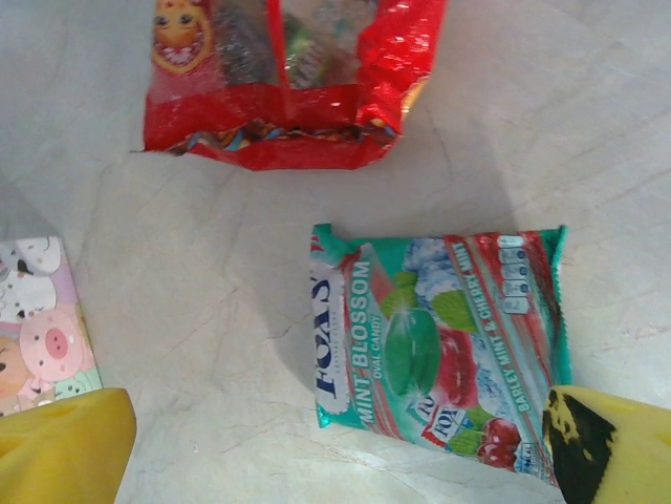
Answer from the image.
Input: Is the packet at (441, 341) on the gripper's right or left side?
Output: right
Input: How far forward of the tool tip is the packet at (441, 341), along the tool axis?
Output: 4.1 inches
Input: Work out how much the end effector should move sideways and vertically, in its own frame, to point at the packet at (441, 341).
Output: right: 2.2 inches, down: 2.5 inches
